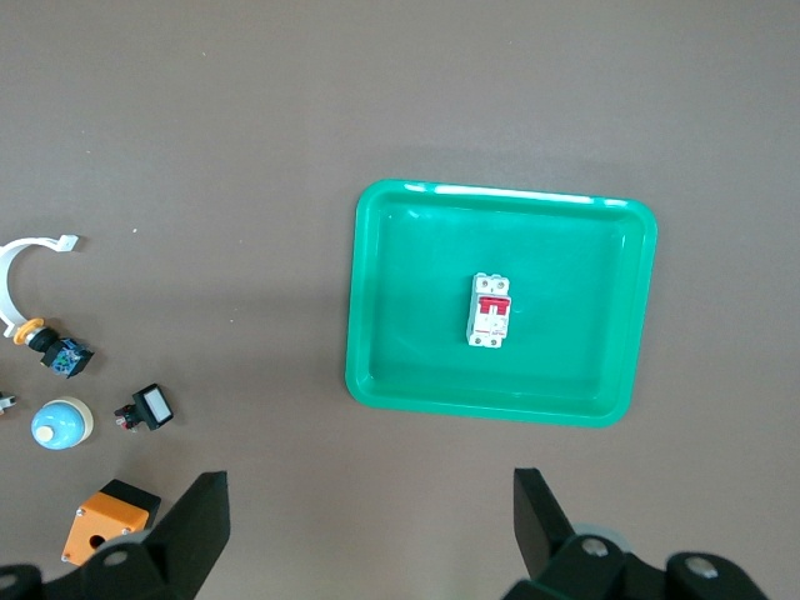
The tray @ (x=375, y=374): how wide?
~33.2 cm
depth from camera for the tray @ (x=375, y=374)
~59.2 cm
